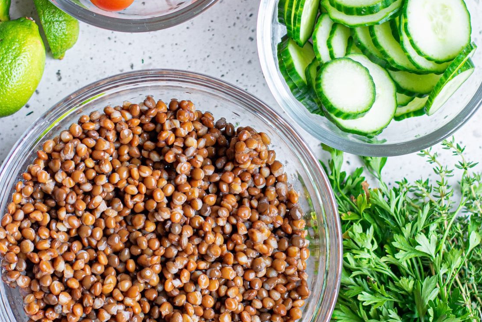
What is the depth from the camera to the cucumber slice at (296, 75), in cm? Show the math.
Edge pixels: (307, 43), (316, 114)
Actual size across the view ≈ 3.8 cm
Size in pixels = √((316 − 307)² + (114 − 43)²) = 72 px
Focal length ≈ 1350 px
Distance = focal length × actual size ÷ size in pixels = 1350 × 3.8 ÷ 72 = 71.2 cm
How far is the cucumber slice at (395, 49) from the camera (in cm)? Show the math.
Edge pixels: (376, 24), (403, 70)
Actual size across the view ≈ 2.8 cm
Size in pixels = √((403 − 376)² + (70 − 24)²) = 53 px
Distance = focal length × actual size ÷ size in pixels = 1350 × 2.8 ÷ 53 = 71.3 cm
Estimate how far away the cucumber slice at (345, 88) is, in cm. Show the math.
Edge pixels: (345, 57), (345, 119)
Actual size across the view ≈ 3.3 cm
Size in pixels = 119 − 57 = 62 px
Distance = focal length × actual size ÷ size in pixels = 1350 × 3.3 ÷ 62 = 71.9 cm
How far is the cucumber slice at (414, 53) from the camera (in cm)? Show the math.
Edge pixels: (397, 20), (444, 70)
Actual size across the view ≈ 3.6 cm
Size in pixels = √((444 − 397)² + (70 − 20)²) = 69 px
Distance = focal length × actual size ÷ size in pixels = 1350 × 3.6 ÷ 69 = 70.4 cm
